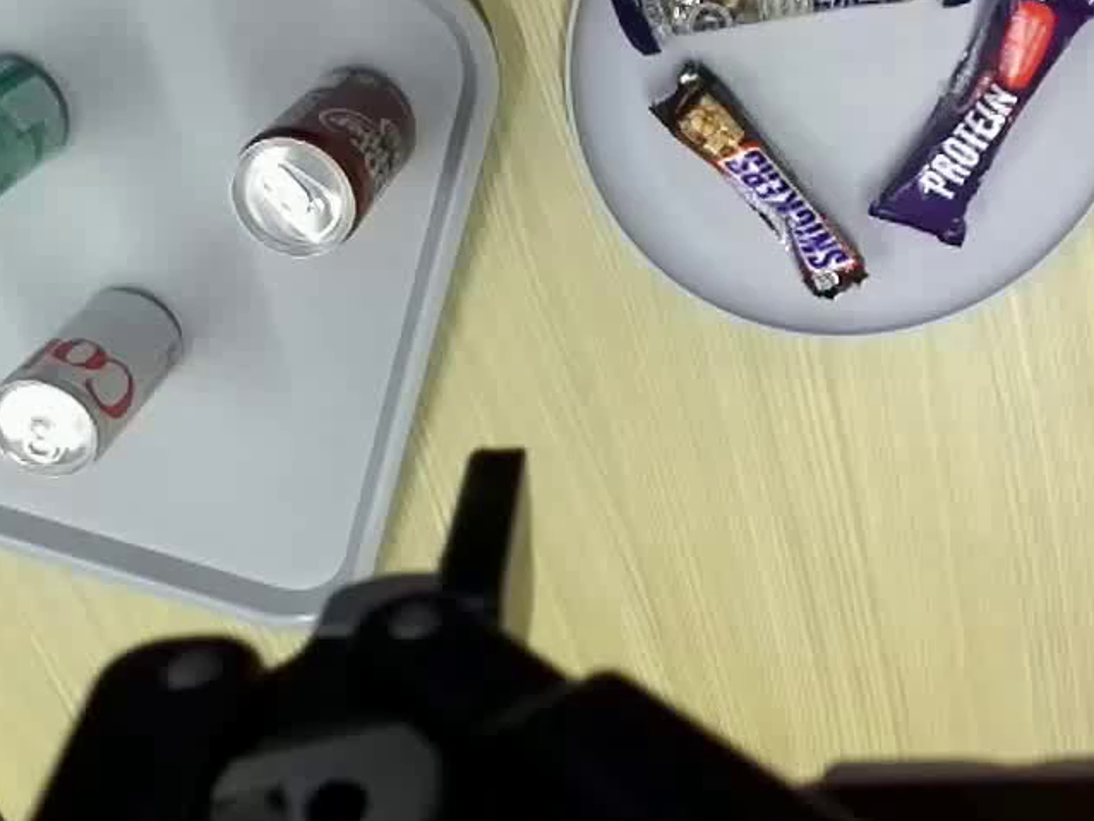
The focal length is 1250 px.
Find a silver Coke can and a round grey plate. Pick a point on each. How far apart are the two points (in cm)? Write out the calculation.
Silver Coke can: pixel (108, 365), depth ~ 60.5 cm
Round grey plate: pixel (842, 74), depth ~ 59.0 cm
Gap across the image ~ 37.8 cm
Depth gap = 60.5 - 59.0 = 1.5 cm
Distance = sqrt(gap across the image**2 + depth gap**2) = sqrt(37.8**2 + 1.5**2) = 37.8 cm
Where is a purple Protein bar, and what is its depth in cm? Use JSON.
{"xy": [981, 107], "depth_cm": 56.2}
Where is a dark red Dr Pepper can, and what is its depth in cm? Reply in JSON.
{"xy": [359, 141], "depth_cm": 54.4}
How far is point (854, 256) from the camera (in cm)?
60.6
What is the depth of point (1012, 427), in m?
0.674
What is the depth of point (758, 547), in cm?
72.3
